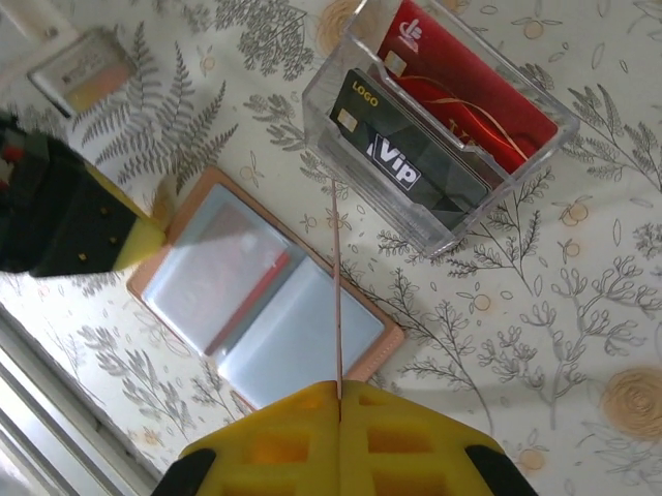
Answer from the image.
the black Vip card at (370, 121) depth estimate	0.197 m
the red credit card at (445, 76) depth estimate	0.177 m
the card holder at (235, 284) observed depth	0.247 m
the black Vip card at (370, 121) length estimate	0.085 m
